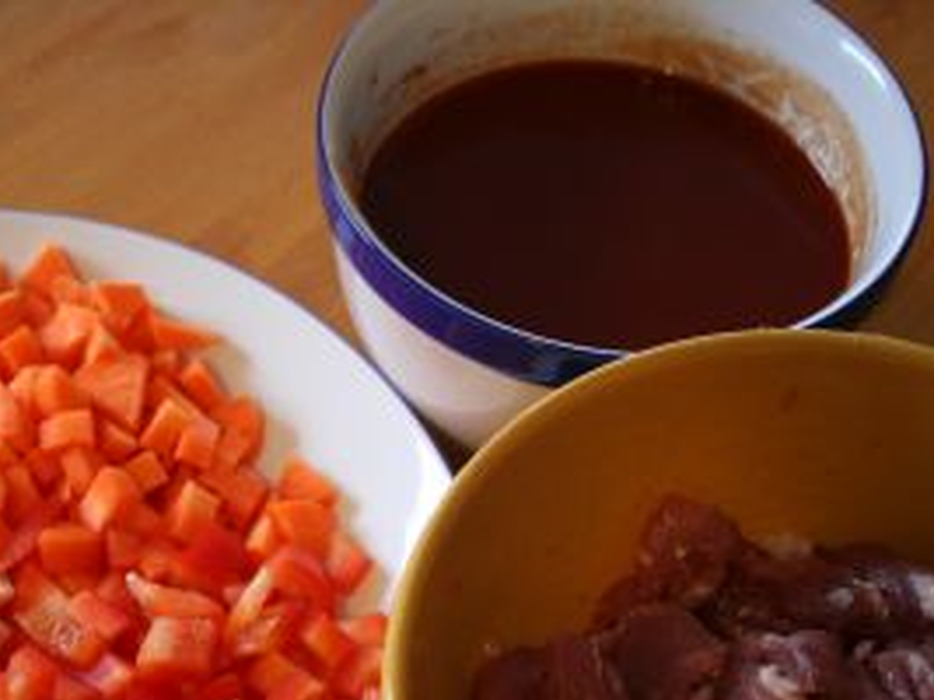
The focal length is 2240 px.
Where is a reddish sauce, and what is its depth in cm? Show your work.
Location: (606, 204)
Opposite edges: (369, 169), (844, 239)
Apparent size = sqrt((844 - 369)^2 + (239 - 169)^2) = 480 px
Real size ≈ 11.8 cm
Depth = focal length * real size / apparent size = 2240 * 11.8 / 480 = 55.1 cm
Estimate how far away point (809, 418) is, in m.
0.49
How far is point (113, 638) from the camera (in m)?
0.54
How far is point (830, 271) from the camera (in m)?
0.54
